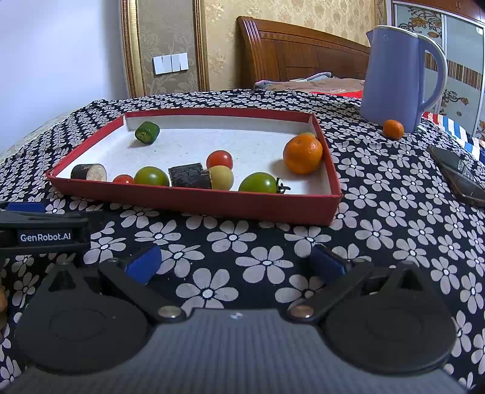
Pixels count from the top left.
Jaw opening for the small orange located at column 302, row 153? Close to 0.041 metres.
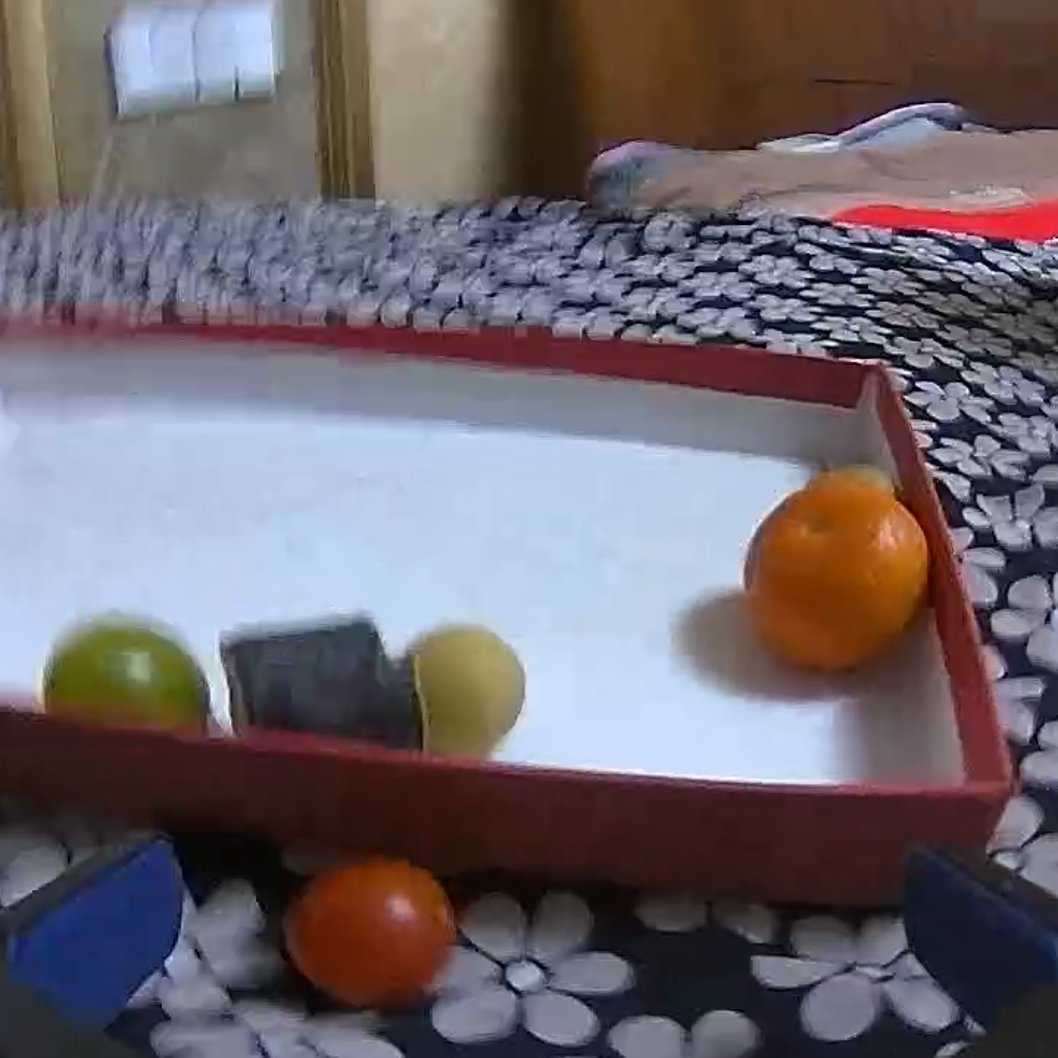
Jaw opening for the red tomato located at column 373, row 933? Close to 0.026 metres.
